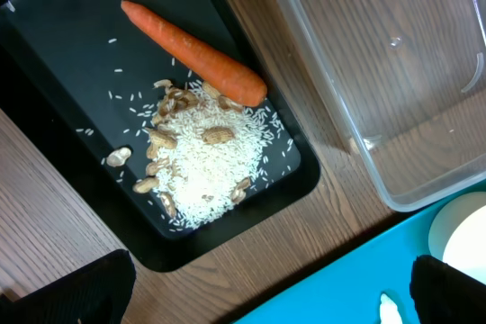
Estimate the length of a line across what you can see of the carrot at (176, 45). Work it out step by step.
True size ~ 12.6 cm
Opposite edges: (127, 16), (264, 98)
Size in pixels = sqrt((264 - 127)**2 + (98 - 16)**2) = 160 px
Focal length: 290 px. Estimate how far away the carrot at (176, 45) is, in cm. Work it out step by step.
Depth = focal length * true size / size in pixels = 290 * 12.6 / 160 = 22.8 cm
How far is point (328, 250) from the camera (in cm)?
32.7
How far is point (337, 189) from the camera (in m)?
0.307
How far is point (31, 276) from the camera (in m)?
0.303
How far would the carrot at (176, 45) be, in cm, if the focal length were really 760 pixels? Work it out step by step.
Depth = focal length * true size / size in pixels = 760 * 12.6 / 160 = 59.9 cm
